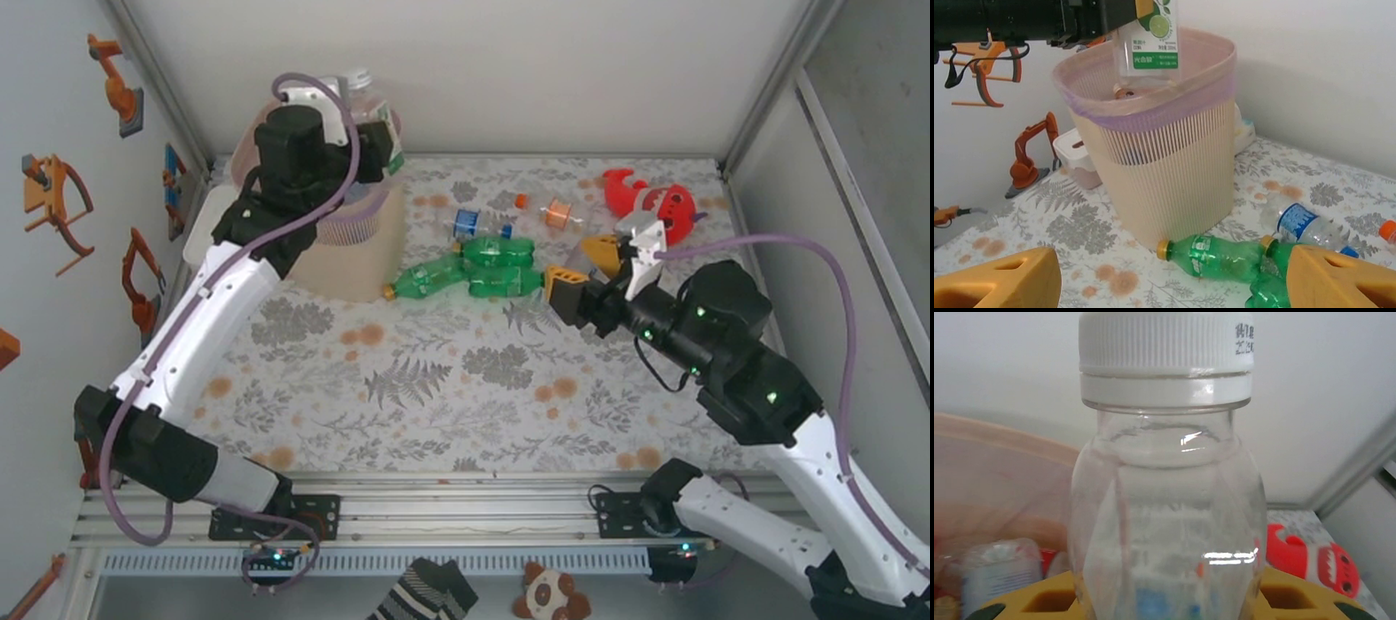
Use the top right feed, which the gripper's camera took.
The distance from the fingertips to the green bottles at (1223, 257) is 43.7 cm.
